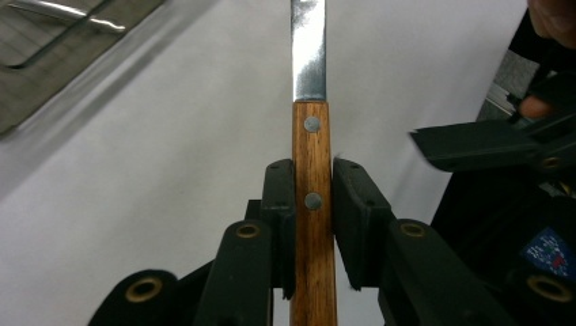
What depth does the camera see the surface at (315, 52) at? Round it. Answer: 10 cm
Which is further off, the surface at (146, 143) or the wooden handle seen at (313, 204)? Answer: the surface at (146, 143)
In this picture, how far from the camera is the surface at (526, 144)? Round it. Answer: 13 cm
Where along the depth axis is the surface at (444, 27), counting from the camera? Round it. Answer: 26 cm
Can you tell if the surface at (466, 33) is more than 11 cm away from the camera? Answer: yes
